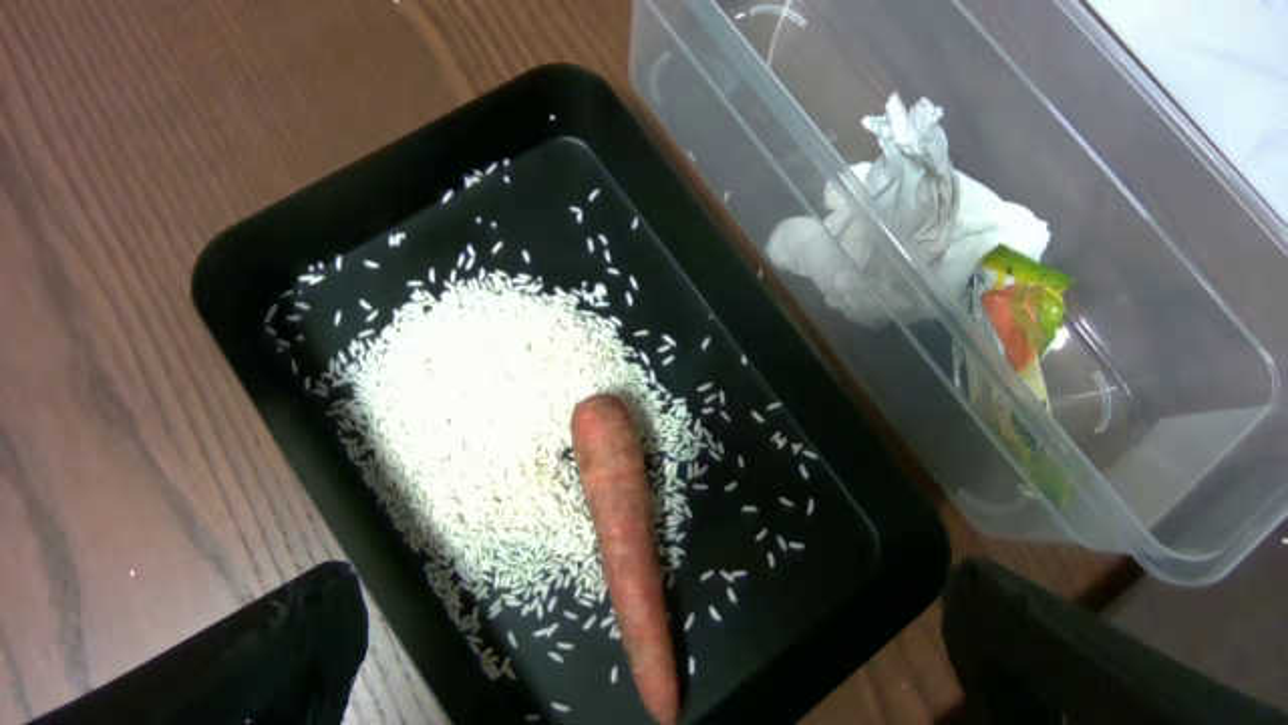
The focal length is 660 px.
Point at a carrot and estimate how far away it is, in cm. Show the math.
Location: (606, 440)
Opposite edges: (604, 565), (657, 553)
Span in the image = sqrt((657 - 604)^2 + (565 - 553)^2) = 54 px
Real span ≈ 2.1 cm
Depth = focal length * real span / span in the image = 660 * 2.1 / 54 = 25.7 cm
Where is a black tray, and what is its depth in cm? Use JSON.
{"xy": [826, 605], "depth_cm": 27.7}
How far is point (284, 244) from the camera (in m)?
0.270
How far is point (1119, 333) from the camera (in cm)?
31.8
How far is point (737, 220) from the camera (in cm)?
30.5
